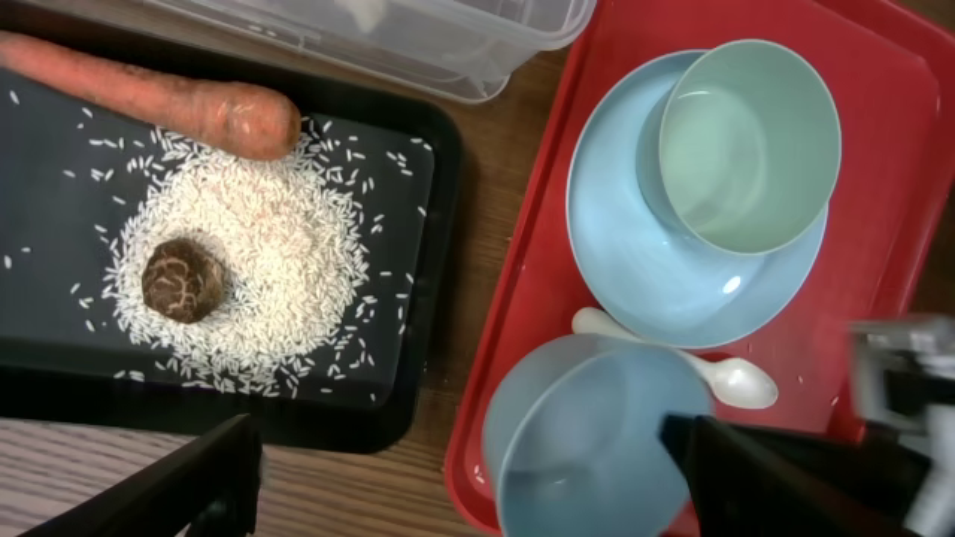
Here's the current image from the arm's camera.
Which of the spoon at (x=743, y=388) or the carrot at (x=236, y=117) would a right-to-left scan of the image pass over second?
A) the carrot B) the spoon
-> A
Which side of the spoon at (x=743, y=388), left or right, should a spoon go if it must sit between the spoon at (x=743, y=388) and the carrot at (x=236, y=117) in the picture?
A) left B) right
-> A
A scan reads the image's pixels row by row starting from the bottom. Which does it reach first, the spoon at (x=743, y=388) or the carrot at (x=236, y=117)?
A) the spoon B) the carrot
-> A
